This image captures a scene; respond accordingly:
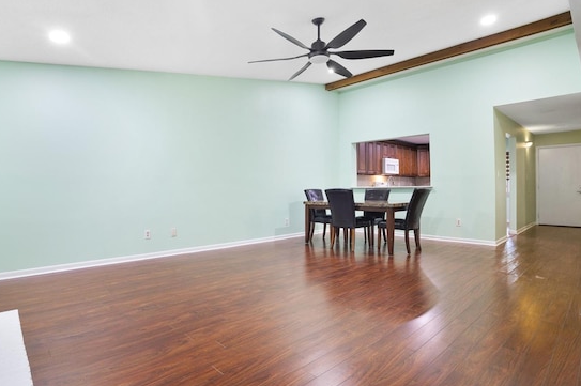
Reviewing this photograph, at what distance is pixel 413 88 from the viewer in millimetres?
5890

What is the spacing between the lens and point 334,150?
6.84m

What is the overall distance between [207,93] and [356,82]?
2.90 metres

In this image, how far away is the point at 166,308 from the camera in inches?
102

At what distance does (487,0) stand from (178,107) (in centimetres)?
404

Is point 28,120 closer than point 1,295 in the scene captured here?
No

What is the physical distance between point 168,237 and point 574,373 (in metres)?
4.38

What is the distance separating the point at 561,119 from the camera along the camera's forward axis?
615cm

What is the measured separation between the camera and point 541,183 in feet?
26.5

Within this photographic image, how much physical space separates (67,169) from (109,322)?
251 cm

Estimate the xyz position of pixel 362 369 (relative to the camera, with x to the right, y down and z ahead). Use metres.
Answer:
(0.37, 0.93, 1.72)

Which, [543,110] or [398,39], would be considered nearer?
[398,39]

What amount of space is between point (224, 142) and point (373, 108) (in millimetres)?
3120

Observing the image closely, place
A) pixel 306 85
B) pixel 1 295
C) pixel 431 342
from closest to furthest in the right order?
pixel 431 342
pixel 1 295
pixel 306 85

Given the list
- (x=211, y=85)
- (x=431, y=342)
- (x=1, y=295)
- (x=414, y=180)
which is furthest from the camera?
(x=414, y=180)

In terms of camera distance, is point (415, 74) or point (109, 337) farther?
point (415, 74)

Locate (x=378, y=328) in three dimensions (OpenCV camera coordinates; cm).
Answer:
(59, 92, 220)

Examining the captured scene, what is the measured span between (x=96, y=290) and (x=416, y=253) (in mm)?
3956

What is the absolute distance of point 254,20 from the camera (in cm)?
342

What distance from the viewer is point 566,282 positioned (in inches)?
128

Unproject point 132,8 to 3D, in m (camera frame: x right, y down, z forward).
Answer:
(-1.50, -1.75, 2.93)

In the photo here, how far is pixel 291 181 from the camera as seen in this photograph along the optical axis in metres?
6.06

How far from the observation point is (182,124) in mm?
4766
